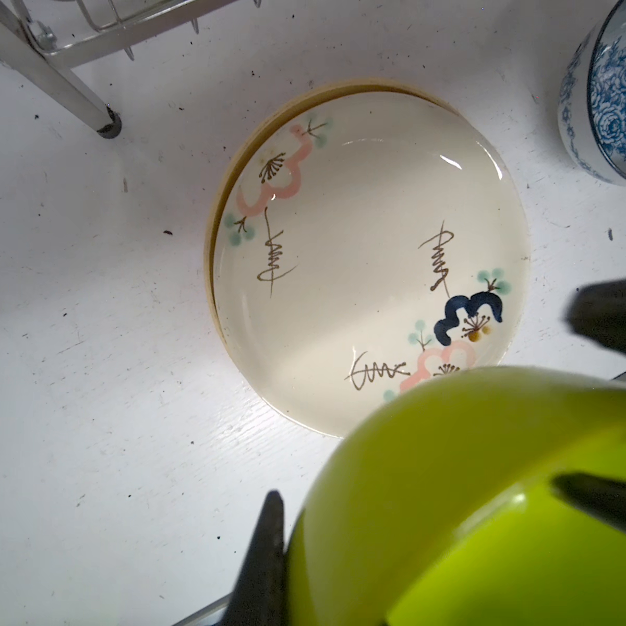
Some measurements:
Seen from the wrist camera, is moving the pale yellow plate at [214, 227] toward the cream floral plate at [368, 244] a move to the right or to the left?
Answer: right
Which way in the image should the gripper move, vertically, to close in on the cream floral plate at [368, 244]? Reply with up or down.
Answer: up
